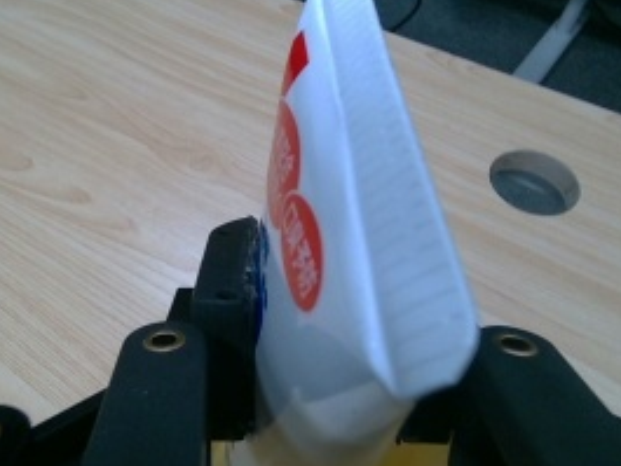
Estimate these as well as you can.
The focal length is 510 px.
Input: Which one is closer to the lens, the surface at x=584, y=317 or the surface at x=516, y=24, in this image?
Output: surface at x=584, y=317
Input: Which one is closer to the lens, the surface at x=244, y=291 or the surface at x=99, y=345, in this image?
Output: surface at x=244, y=291
Input: Which one is closer to the lens, the surface at x=495, y=193 or the surface at x=619, y=371, in this image?
Output: surface at x=619, y=371
Input: Checking: how far is the surface at x=598, y=382 from my camera right now? Give it in millimeters. Just the number.
Output: 235
